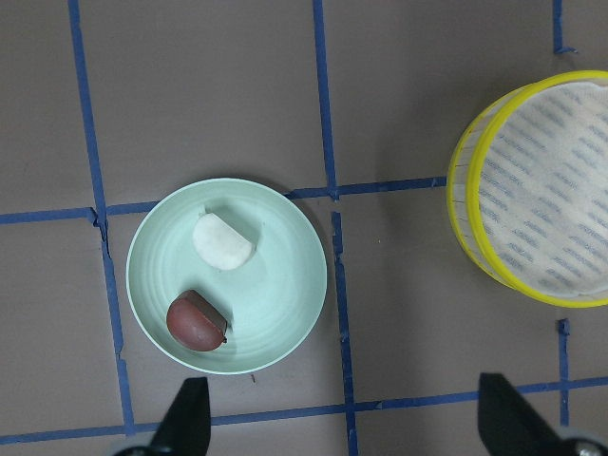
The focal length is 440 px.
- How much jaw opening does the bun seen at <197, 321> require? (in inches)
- 2.5 inches
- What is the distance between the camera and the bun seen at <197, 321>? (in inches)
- 17.1 inches
